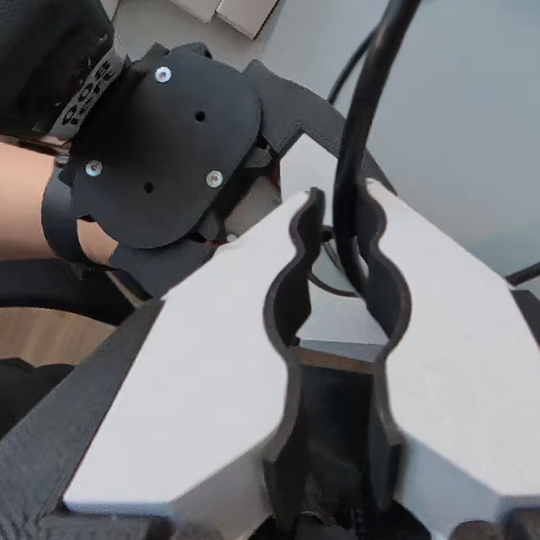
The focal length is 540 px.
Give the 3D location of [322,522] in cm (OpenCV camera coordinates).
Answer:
(3.8, 16.0, 35.3)

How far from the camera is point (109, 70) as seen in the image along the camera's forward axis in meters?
0.180

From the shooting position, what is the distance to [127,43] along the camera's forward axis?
2.889 feet

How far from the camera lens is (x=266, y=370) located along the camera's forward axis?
83 mm

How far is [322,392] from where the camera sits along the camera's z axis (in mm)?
444

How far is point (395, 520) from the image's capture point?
1.174 feet

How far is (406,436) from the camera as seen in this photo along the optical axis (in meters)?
0.070

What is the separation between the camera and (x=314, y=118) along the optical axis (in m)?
0.187

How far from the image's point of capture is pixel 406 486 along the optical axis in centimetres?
7.1

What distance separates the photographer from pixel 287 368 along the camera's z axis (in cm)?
8.3
